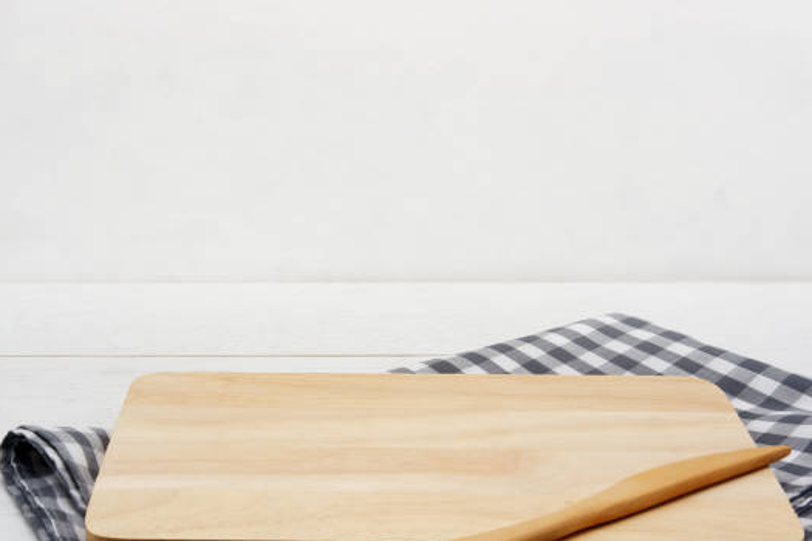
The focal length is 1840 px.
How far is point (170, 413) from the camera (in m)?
0.89
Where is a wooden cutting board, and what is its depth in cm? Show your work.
Location: (421, 472)
Opposite edges: (105, 466), (774, 478)
Span in the image = √((774 − 105)² + (478 − 466)²) = 669 px
Actual span ≈ 30.2 cm
Distance from the camera = focal length × actual span / span in the image = 1840 × 30.2 / 669 = 83.1 cm
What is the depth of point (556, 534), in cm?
76.3
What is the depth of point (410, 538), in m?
0.77
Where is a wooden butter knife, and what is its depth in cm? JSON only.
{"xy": [579, 513], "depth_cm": 77.0}
